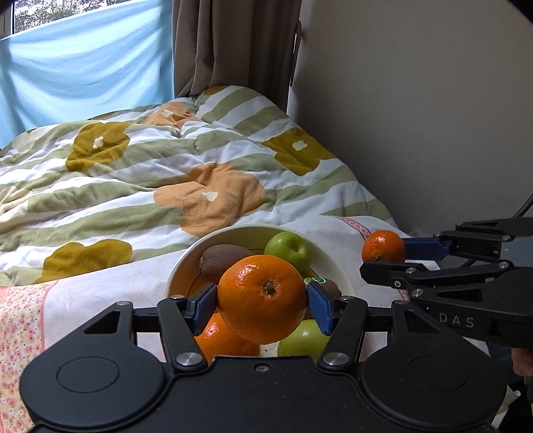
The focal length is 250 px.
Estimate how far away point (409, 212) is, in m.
0.785
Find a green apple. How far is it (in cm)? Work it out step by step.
Position in the image: (285, 245)
Endpoints: (270, 239), (310, 259)
Size in the image = √((310 - 270)² + (259 - 239)²) = 45 px
Physical size ≈ 4.8 cm
Depth = focal length × physical size / size in the image = 250 × 4.8 / 45 = 26.7 cm
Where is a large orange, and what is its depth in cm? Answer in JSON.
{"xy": [262, 292], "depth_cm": 13.8}
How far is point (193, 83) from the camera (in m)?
0.974
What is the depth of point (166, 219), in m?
0.548
